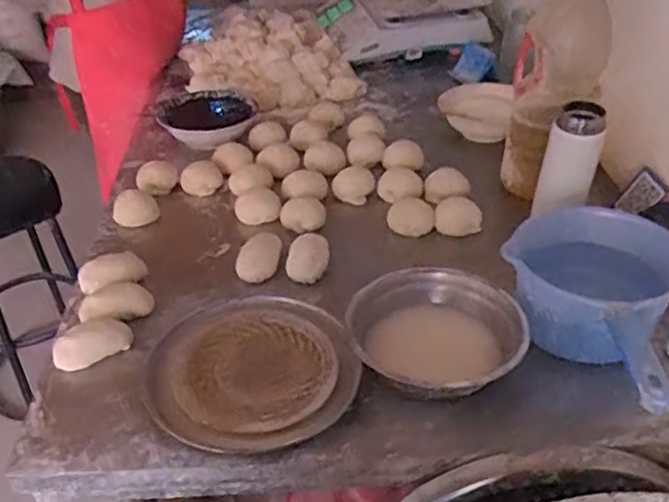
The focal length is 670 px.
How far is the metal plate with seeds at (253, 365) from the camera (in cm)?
75.3
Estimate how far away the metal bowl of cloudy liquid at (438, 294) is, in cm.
75.6
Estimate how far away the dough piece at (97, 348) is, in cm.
78.8
